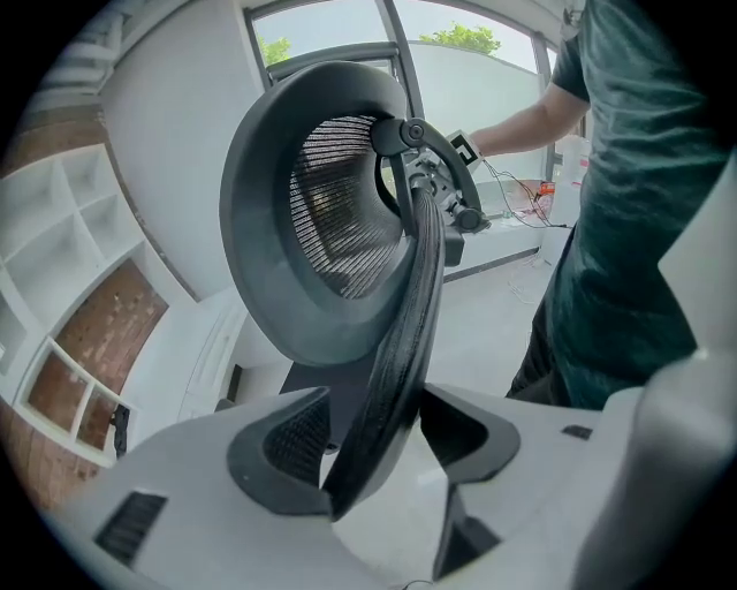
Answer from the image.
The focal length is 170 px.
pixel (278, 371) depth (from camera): 48.3 inches
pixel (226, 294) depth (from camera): 32.4 inches
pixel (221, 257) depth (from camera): 39.3 inches
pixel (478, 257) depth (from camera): 55.6 inches
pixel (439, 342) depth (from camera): 44.8 inches
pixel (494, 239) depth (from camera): 52.1 inches
